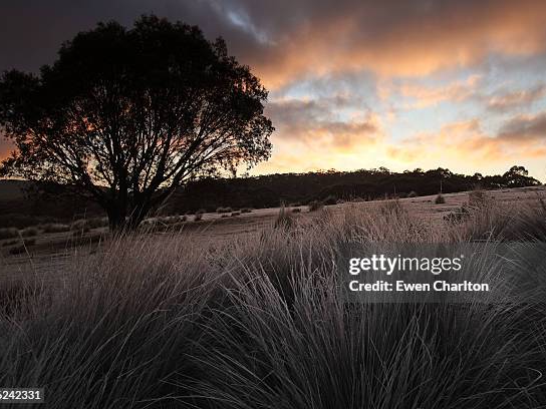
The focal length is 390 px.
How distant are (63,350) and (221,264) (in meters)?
1.92

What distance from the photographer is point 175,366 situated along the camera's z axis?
2181 mm

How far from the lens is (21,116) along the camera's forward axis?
49.8 feet

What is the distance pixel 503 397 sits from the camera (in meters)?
1.73

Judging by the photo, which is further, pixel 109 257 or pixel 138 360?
pixel 109 257

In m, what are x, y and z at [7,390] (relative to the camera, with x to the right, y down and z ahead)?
(-0.99, 0.69, 1.49)

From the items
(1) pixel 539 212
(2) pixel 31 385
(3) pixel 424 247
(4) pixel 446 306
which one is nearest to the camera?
(2) pixel 31 385

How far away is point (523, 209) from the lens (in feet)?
16.8

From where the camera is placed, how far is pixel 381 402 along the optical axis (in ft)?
4.93

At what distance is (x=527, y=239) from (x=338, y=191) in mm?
31038

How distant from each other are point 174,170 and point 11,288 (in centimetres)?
1251

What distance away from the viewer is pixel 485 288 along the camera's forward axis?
2342 millimetres

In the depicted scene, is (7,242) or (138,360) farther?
(7,242)

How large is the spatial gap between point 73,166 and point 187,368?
15368 millimetres

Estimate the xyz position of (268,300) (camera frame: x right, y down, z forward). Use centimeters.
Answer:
(-2, 52, 215)

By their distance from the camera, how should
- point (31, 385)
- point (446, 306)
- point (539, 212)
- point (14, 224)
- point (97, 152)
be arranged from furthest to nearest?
point (14, 224), point (97, 152), point (539, 212), point (446, 306), point (31, 385)

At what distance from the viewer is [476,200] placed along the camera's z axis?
899cm

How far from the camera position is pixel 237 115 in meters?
17.0

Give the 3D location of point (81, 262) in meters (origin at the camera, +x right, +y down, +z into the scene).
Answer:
(-1.38, 0.42, 2.88)

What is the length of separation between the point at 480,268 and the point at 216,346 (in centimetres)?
175

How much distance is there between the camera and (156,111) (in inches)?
619

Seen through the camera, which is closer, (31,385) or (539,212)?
(31,385)

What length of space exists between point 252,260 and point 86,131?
1405cm
